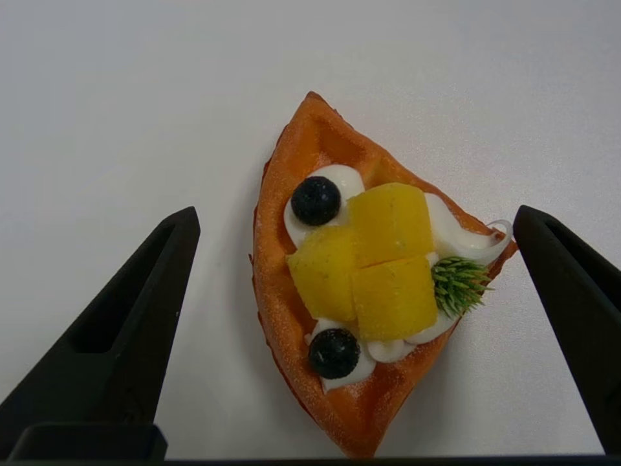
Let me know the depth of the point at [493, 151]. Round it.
About 16 cm from the camera.

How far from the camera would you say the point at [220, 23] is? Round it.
Close to 17 cm.

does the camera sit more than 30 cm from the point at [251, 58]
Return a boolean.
False

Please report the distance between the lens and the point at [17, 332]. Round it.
Looks like 14 cm.

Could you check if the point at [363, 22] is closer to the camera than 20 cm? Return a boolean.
True

